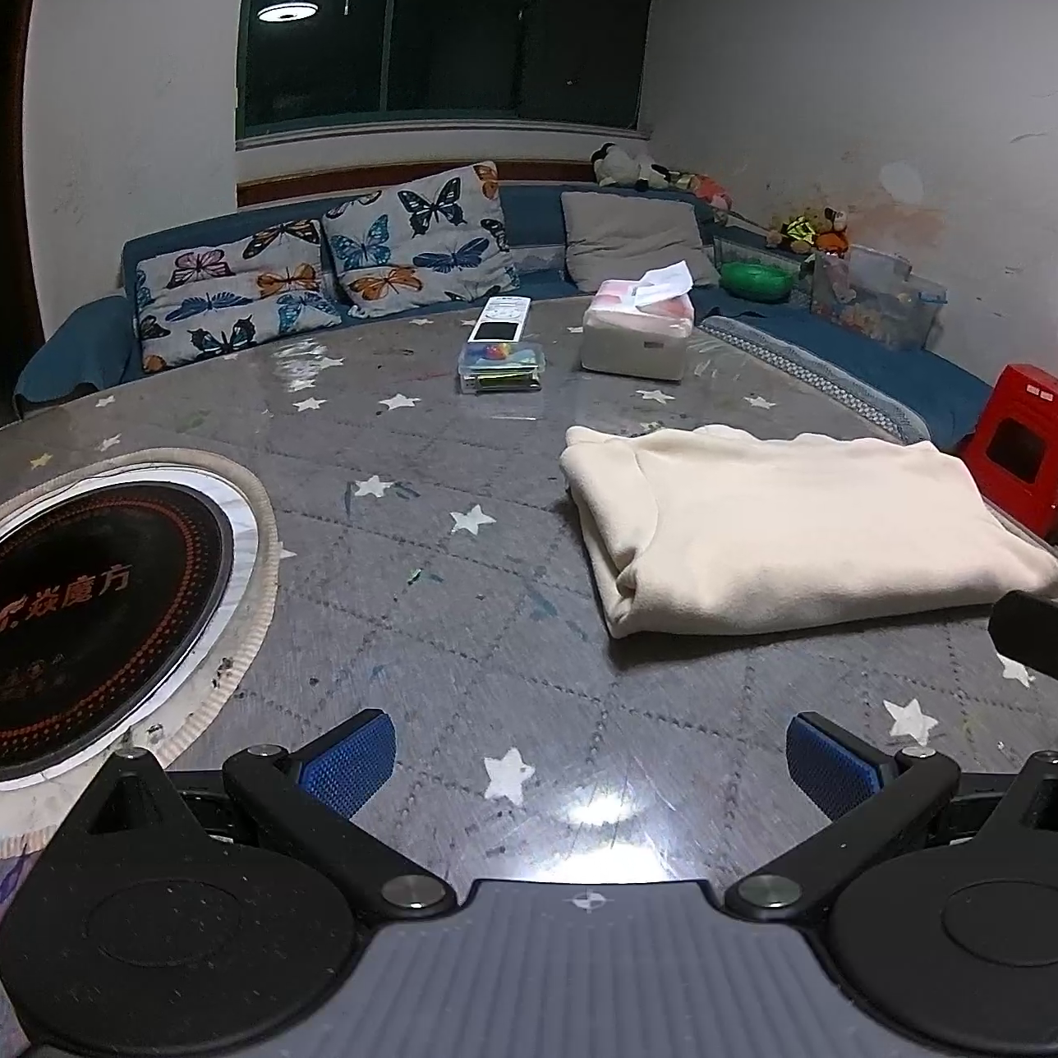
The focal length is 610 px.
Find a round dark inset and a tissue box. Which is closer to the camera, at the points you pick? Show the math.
Round dark inset: pixel (75, 618), depth ≈ 23.1 cm
Tissue box: pixel (627, 340), depth ≈ 46.8 cm
Depths: 23.1 < 46.8
Answer: round dark inset
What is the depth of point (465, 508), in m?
0.320
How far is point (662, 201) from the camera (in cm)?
213.7
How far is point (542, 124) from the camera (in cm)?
234.3
